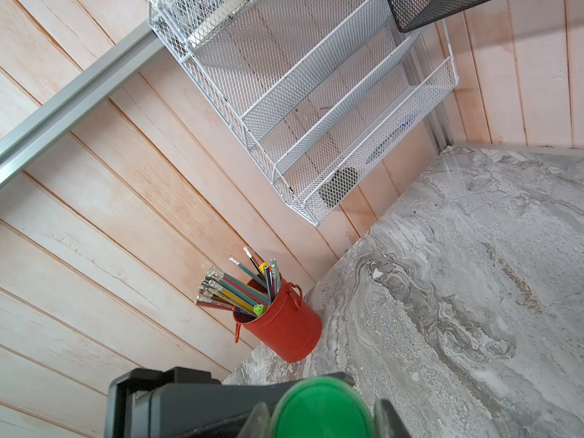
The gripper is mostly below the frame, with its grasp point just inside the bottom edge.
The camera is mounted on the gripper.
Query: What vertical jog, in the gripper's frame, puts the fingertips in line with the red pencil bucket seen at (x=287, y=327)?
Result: It's 208 millimeters down.
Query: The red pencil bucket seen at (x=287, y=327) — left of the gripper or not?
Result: Yep.
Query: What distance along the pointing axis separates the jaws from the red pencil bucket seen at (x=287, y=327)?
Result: 290 millimeters along the approach axis.
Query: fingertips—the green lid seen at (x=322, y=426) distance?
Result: My estimate: 8 millimeters.
